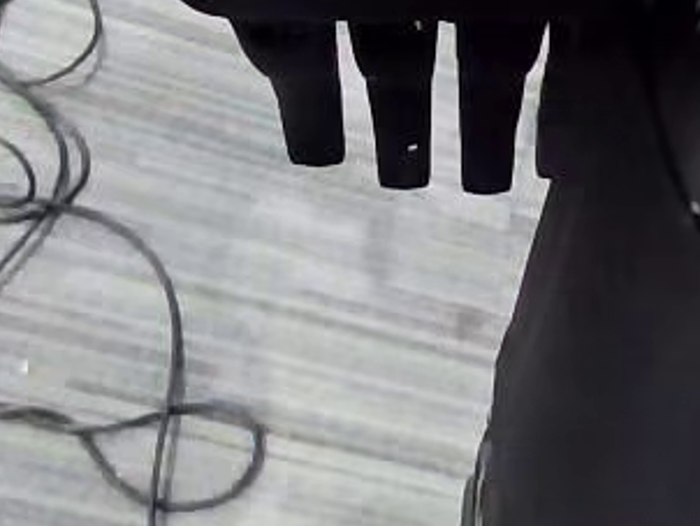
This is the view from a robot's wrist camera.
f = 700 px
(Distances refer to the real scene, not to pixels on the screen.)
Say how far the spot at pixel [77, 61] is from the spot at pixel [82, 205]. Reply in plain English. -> It's about 16.9 centimeters.
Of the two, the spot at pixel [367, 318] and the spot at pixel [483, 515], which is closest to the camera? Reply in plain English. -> Going with the spot at pixel [483, 515].
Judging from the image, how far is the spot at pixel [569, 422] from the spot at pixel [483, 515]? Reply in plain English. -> Around 4.3 centimeters.
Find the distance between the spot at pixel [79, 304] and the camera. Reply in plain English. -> The depth is 70.8 centimeters.
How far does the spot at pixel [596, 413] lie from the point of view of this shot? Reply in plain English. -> The depth is 7.9 centimeters.
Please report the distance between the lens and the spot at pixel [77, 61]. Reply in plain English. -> The camera is 80.6 centimeters from the spot at pixel [77, 61].
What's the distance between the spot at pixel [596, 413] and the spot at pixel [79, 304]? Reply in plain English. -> That's roughly 68.2 centimeters.
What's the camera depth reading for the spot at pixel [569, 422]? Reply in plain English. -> 8.4 centimeters from the camera.
